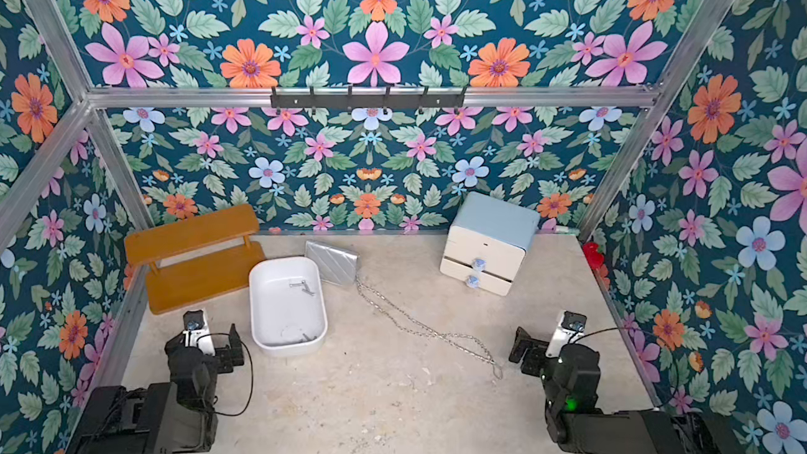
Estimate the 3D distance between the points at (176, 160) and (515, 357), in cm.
86.9
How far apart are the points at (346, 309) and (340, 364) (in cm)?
15.0
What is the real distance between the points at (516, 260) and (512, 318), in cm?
15.8
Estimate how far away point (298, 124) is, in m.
1.02
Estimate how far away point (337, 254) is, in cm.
107.0
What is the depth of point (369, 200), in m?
1.19
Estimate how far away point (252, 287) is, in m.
1.04
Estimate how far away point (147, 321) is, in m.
1.05
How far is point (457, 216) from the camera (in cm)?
104.7
